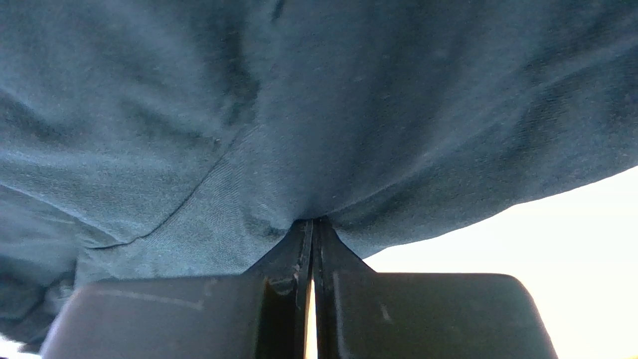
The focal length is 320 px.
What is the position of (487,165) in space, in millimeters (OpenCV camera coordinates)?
(61, -5, 113)

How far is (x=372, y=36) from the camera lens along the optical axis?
3.34 inches

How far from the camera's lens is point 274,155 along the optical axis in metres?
0.12

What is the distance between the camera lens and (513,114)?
0.340ft

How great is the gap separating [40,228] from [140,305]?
18.2cm

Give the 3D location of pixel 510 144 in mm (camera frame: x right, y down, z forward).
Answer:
(67, -11, 109)

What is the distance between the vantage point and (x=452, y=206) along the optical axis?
123mm

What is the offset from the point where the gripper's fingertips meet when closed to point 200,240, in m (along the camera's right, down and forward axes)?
(-0.054, 0.012, 0.003)

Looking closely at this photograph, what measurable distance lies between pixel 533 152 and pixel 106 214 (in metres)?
0.17

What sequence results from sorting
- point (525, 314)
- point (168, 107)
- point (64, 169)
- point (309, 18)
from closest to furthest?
1. point (525, 314)
2. point (309, 18)
3. point (168, 107)
4. point (64, 169)

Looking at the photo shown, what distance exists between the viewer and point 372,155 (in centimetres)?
11.0

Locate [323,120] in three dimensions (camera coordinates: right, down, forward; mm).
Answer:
(3, -19, 103)

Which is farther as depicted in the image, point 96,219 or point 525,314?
point 96,219

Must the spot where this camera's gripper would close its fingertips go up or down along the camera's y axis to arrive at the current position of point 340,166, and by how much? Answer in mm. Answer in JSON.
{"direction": "up", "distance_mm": 21}

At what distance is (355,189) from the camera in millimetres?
118

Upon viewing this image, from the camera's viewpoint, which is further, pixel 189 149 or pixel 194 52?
pixel 189 149

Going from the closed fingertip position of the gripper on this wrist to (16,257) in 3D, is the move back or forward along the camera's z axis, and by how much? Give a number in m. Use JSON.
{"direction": "forward", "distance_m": 0.034}

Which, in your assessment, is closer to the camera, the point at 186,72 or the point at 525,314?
the point at 525,314

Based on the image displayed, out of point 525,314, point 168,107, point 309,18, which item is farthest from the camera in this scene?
point 168,107

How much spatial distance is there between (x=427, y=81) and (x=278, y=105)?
4.6 centimetres

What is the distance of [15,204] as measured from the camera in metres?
0.15

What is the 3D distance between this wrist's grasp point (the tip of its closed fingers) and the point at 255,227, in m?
0.03

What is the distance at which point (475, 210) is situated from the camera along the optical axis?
0.12m

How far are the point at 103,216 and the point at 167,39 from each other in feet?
0.31

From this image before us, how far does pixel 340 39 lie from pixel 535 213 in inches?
4.31

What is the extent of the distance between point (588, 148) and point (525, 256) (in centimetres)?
7.4

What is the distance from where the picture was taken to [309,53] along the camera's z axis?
0.09 metres
